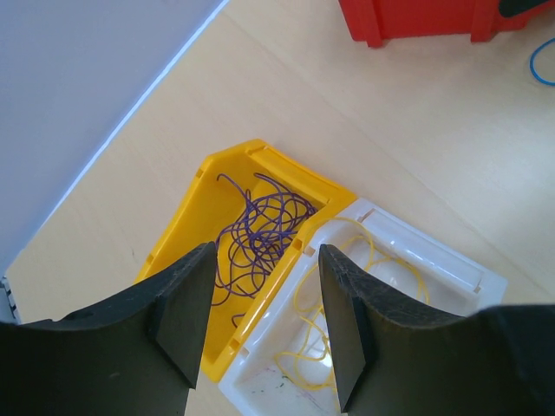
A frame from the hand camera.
1. Tell me the distance between the camera and the surface at (212, 276). Use cm. A rough figure will do.
15
2. Tell me the distance between the camera and the surface at (506, 235). Use cm. A rough figure will do.
26
3. Tell me the distance between the camera and the surface at (438, 87). Use cm. A rough figure will do.
30
4. Tell me the distance between the camera and the surface at (288, 175). Use cm. A rough figure will do.
30
